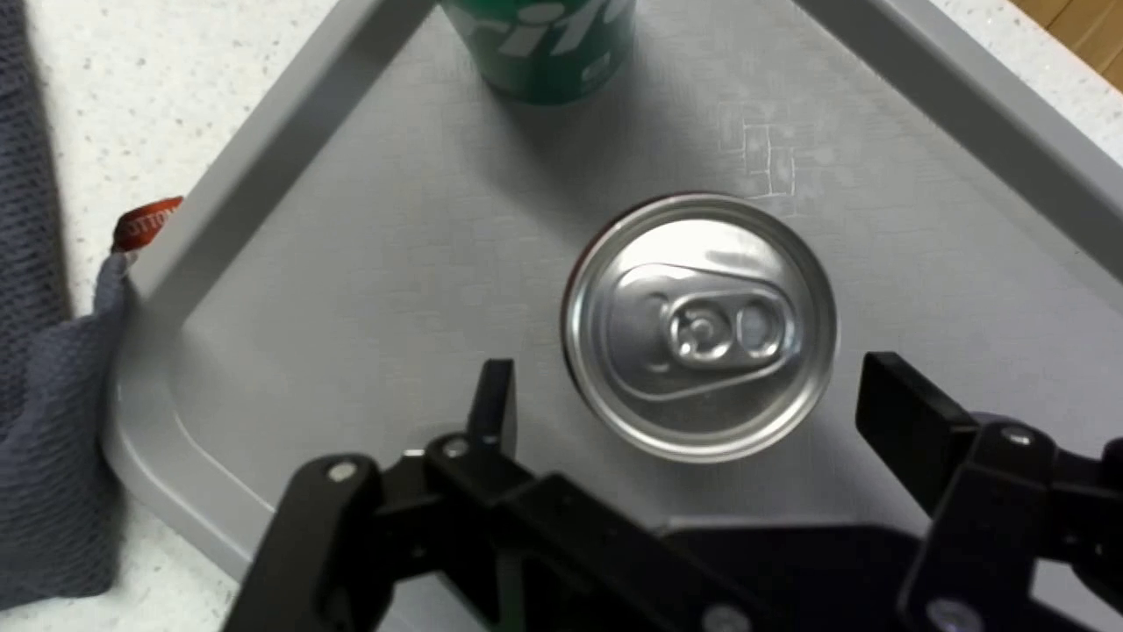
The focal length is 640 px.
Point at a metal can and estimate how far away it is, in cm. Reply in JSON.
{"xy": [699, 314], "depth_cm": 15.4}
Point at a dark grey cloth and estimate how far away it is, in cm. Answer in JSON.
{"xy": [56, 349], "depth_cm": 19.7}
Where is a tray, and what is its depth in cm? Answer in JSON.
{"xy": [353, 269], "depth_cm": 23.5}
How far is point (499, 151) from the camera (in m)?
0.23
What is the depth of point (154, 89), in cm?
23.5
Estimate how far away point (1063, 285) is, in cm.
22.9
